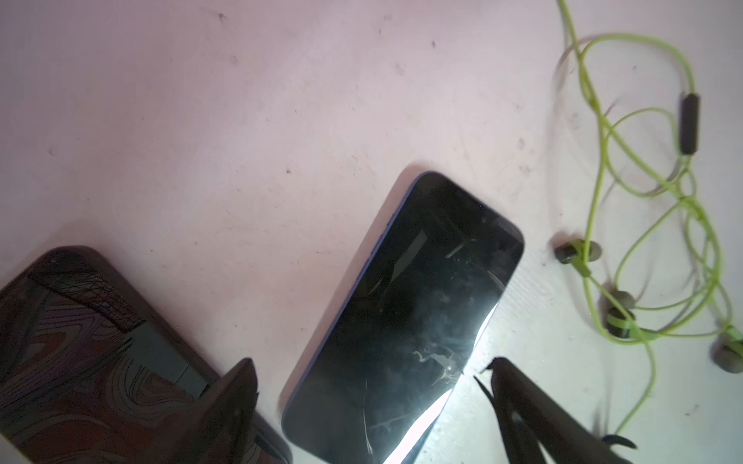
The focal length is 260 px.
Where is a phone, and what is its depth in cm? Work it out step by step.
Position in the image: (365, 406)
Endpoints: (347, 297), (465, 363)
Apparent size = sqrt((465 - 347)**2 + (363 - 297)**2) = 135 px
Physical size ~ 7.5 cm
Distance = focal length * physical size / apparent size = 260 * 7.5 / 135 = 14.4 cm
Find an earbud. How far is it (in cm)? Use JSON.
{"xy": [566, 252], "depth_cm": 15.3}
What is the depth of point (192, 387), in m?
0.12
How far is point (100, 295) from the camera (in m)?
0.12
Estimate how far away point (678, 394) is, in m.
0.16
